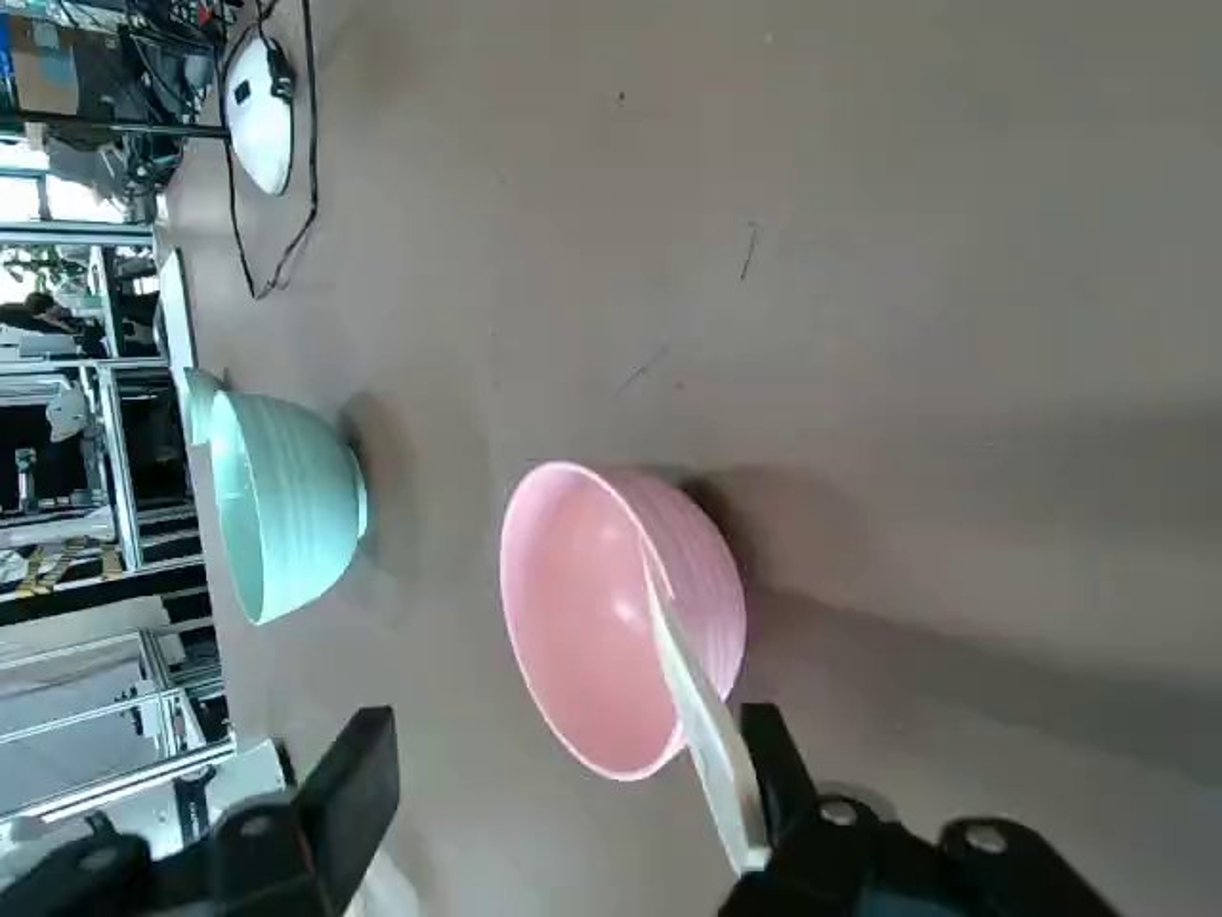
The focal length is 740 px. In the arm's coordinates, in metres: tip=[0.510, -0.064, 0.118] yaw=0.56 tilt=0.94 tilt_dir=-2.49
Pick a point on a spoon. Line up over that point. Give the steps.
Spoon: at (697, 734)
Going straight down, the gripper lands at: (708, 668)
Error right in the picture ≈ 0.006 m
Error up in the picture ≈ -0.012 m
Picture right, in the arm's axes = (cos(yaw), sin(yaw)) = (cos(0.56), sin(0.56)) = (0.847, 0.531)
Picture up, in the arm's axes = (-sin(yaw), cos(yaw)) = (-0.531, 0.847)
Move = error right × picture right + error up × picture up = 0.006 × (0.847, 0.531) + (-0.012) × (-0.531, 0.847) = (0.011, -0.007) m
Target = tip + move = (0.510, -0.064) + (0.011, -0.007) = (0.521, -0.071) m
Distance to move = √(0.011² + (-0.007)²) = 0.013 m
Lined up already (within 0.02 m)? 0.013 < 0.02, so yes
